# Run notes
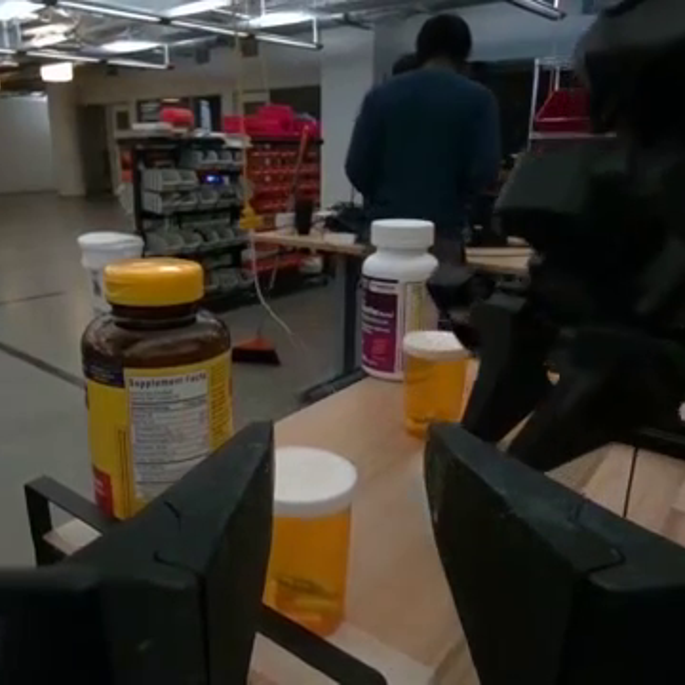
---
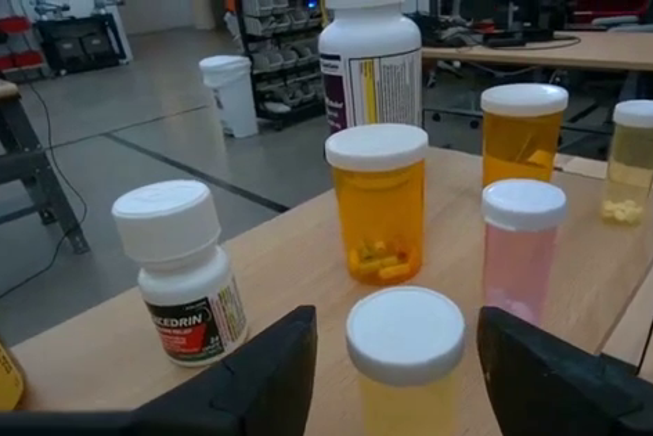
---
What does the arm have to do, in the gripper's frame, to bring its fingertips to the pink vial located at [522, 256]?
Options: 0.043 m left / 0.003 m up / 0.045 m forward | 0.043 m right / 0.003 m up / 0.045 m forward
0.043 m right / 0.003 m up / 0.045 m forward
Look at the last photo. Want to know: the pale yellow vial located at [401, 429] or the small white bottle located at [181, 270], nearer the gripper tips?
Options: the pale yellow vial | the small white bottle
the pale yellow vial
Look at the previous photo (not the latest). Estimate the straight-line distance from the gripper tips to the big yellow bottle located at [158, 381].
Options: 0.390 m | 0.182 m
0.182 m
